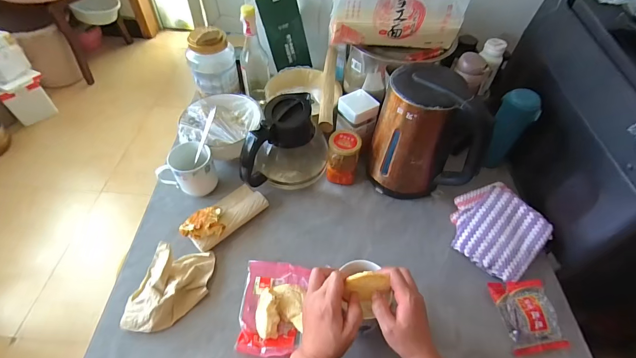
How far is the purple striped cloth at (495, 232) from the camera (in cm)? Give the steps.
Edge pixels: (455, 198), (535, 258)
Physical size ≈ 18.9 cm
Apparent size = √((535 - 455)² + (258 - 198)²) = 100 px
Focal length ≈ 320 px
Distance from the camera = focal length · physical size / apparent size = 320 · 18.9 / 100 = 60.5 cm
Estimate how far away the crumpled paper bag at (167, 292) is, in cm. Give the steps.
Edge pixels: (120, 327), (213, 253)
Physical size ≈ 19.5 cm
Apparent size = √((213 - 120)² + (327 - 253)²) = 119 px
Distance from the camera = focal length · physical size / apparent size = 320 · 19.5 / 119 = 52.4 cm
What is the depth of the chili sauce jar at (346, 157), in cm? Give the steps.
Edge pixels: (348, 130), (337, 184)
Physical size ≈ 11.4 cm
Apparent size = √((348 - 337)² + (184 - 130)²) = 55 px
Distance from the camera = focal length · physical size / apparent size = 320 · 11.4 / 55 = 66.3 cm
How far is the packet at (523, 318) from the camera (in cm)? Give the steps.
Edge pixels: (488, 283), (569, 346)
Physical size ≈ 16.8 cm
Apparent size = √((569 - 488)² + (346 - 283)²) = 103 px
Distance from the camera = focal length · physical size / apparent size = 320 · 16.8 / 103 = 52.2 cm
